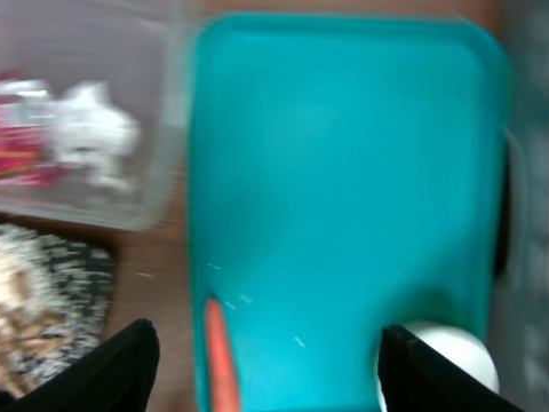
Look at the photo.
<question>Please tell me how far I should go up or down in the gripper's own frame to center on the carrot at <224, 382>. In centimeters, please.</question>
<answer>down by 24.2 cm</answer>
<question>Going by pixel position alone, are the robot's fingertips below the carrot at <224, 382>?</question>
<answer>no</answer>
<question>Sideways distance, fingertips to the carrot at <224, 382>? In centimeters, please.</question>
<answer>left by 4.5 cm</answer>
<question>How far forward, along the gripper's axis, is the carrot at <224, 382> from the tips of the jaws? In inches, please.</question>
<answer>about 7.0 in</answer>
